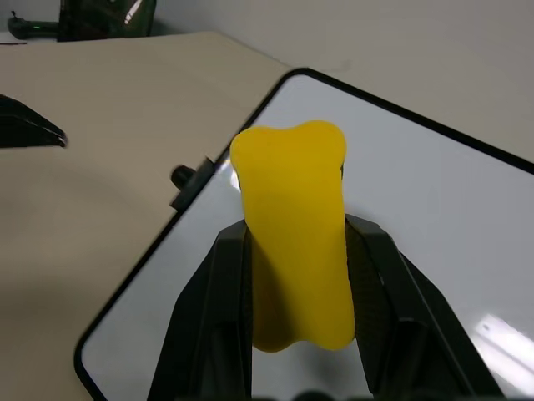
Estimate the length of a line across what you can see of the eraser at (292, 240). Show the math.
True size ~ 6.2 cm
Edge pixels: (287, 127), (297, 341)
Size in the image = sqrt((297 - 287)**2 + (341 - 127)**2) = 214 px
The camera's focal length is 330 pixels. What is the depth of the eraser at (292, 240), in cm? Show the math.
Distance from the camera = focal length * true size / size in the image = 330 * 6.2 / 214 = 9.6 cm
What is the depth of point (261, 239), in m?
0.092
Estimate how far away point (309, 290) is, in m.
0.090
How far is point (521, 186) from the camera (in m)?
0.122
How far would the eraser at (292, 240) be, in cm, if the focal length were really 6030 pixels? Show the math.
Distance from the camera = focal length * true size / size in the image = 6030 * 6.2 / 214 = 174.7 cm
